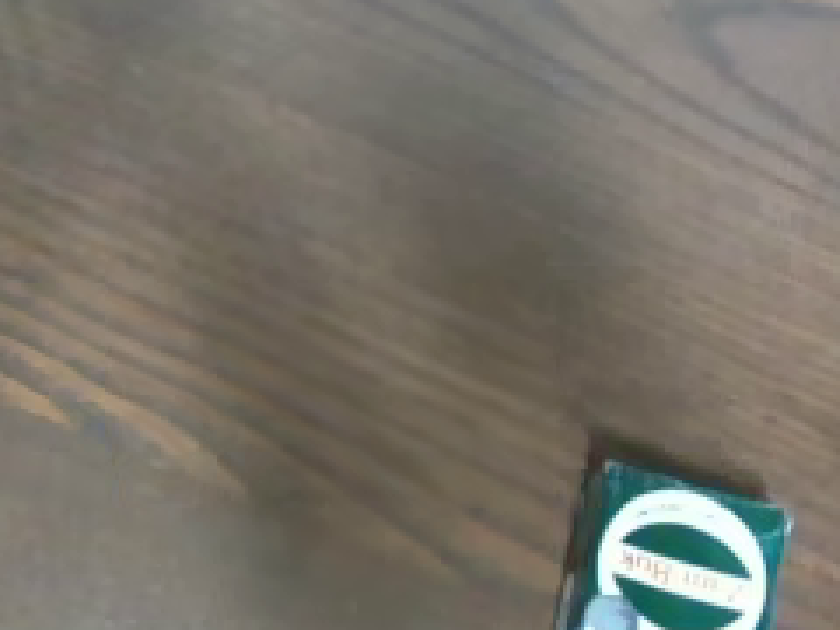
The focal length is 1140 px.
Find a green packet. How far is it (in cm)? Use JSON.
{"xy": [673, 540], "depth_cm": 36.0}
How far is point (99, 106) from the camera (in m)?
0.413
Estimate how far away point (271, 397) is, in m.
0.388
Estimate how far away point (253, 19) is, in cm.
43.1
